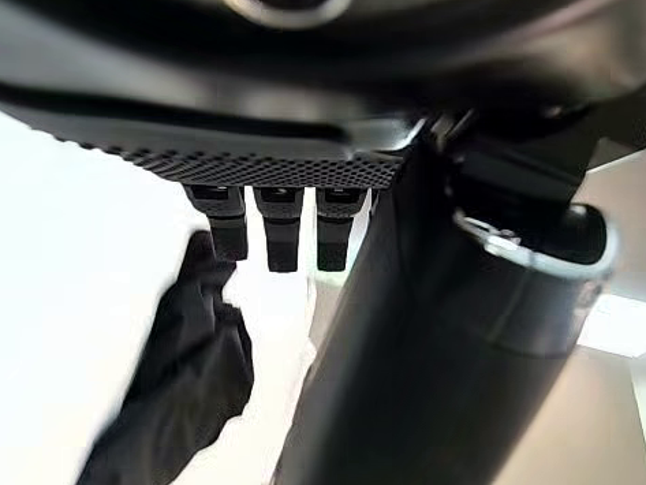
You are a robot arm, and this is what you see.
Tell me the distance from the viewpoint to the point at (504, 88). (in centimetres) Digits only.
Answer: 5.5
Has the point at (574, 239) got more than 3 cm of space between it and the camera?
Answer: yes
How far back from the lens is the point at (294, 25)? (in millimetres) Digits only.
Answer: 51
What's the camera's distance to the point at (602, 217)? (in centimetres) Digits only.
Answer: 6.3
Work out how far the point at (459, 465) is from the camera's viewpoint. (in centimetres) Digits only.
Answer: 6.7
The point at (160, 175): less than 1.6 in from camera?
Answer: no
